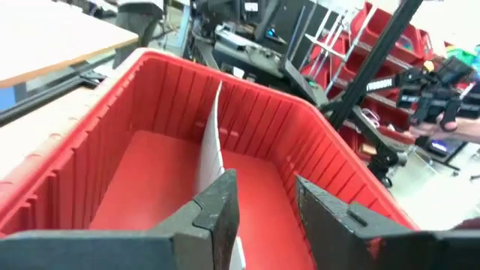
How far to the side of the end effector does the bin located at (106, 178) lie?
8.9 inches left, approximately.

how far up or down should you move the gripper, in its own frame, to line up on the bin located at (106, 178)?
Go 5.4 inches down.

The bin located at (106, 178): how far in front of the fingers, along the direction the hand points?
About 9.5 inches along the axis.

